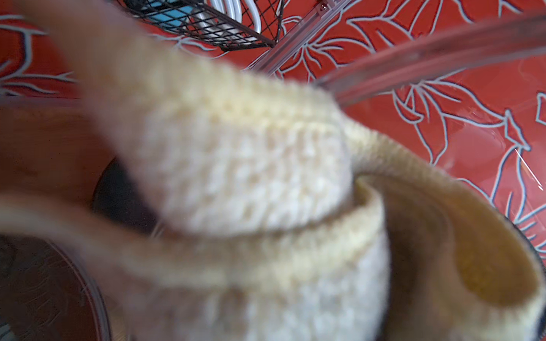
From where the camera stands, is point (458, 128) or point (181, 10) closer?
Point (181, 10).
From where the camera stands, is point (465, 148) or point (37, 69) closer?
Point (37, 69).
Can you tell how far point (509, 156) is from the camera?
47.2 centimeters.
how far point (181, 10) from point (509, 156)
62.9 centimeters.
What's the z-distance of point (422, 119) from the camera?
54.5 centimeters.
Distance of point (533, 147) from the lens?
45.1 centimeters.
